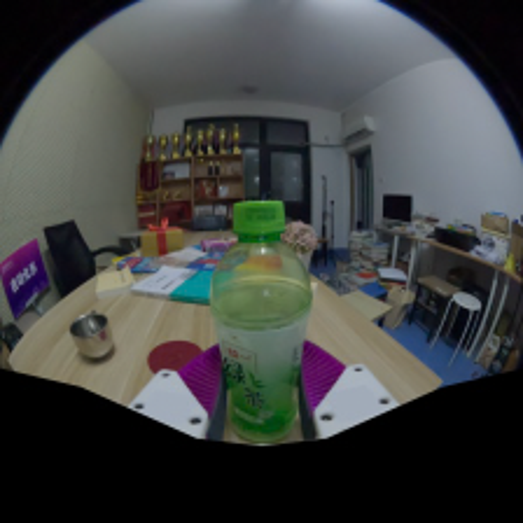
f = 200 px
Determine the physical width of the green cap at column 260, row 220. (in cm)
2.4 cm.

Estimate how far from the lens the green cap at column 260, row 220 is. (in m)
0.096 m.

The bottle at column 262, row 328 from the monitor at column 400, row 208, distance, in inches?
104.9 in.

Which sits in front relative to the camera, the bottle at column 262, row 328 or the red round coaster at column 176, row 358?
The bottle.

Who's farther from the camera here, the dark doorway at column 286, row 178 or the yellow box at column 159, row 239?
The dark doorway.

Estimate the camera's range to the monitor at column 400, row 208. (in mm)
2031 mm.

